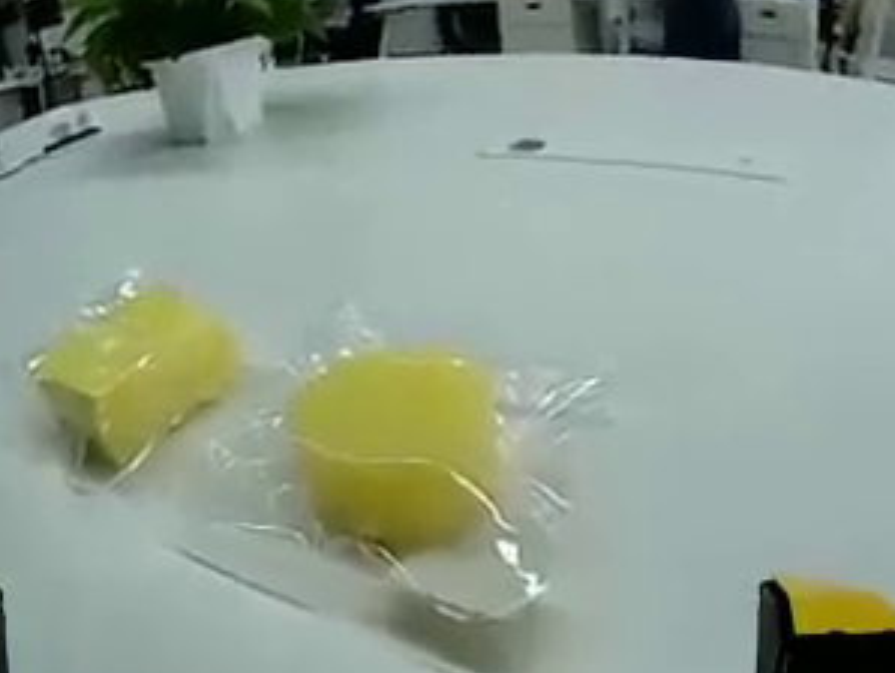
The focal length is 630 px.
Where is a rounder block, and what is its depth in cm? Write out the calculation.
Pixel: (394, 443)
Edges: (299, 466), (507, 434)
Apparent size = sqrt((507 - 299)^2 + (466 - 434)^2) = 210 px
Physical size: about 7.6 cm
Depth = focal length * physical size / apparent size = 630 * 7.6 / 210 = 22.8 cm
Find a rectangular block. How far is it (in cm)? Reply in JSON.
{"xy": [139, 368], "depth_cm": 28.9}
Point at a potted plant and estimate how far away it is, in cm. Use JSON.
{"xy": [208, 16], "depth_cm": 71.4}
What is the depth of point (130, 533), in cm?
24.2
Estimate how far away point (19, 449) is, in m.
0.299
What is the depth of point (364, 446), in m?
0.218
